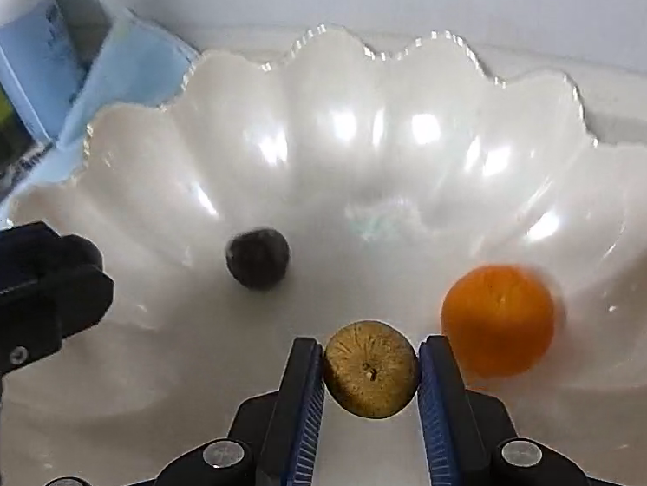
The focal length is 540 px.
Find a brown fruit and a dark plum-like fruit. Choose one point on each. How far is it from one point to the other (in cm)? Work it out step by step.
Brown fruit: at (369, 368), depth ≈ 11.1 cm
Dark plum-like fruit: at (257, 258), depth ≈ 23.0 cm
Difference in the image plane ≈ 5.1 cm
Depth difference = 23.0 − 11.1 = 11.9 cm
Total distance = √(difference in the image plane² + depth difference²) = √(5.1² + 11.9²) = 12.9 cm
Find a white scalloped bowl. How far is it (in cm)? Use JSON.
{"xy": [624, 167], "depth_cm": 20.3}
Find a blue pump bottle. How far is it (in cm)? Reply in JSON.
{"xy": [16, 36], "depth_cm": 26.7}
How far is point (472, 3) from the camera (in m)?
0.26
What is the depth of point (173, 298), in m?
0.24
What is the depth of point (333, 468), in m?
0.18
